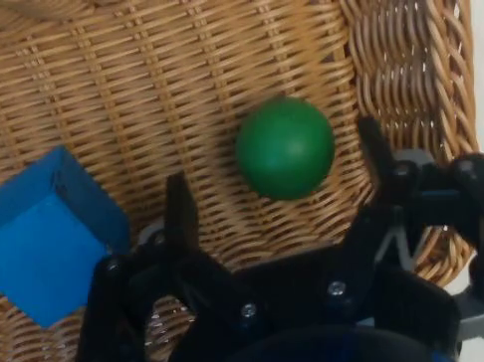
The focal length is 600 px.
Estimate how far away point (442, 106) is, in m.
0.243
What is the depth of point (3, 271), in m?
0.249
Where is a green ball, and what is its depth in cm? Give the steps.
Pixel: (286, 146)
Edge pixels: (285, 96), (285, 199)
Size in pixels = 199 - 96 = 103 px
Real size ≈ 4.4 cm
Distance = focal length * real size / size in pixels = 600 * 4.4 / 103 = 25.6 cm
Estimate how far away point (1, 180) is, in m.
0.286
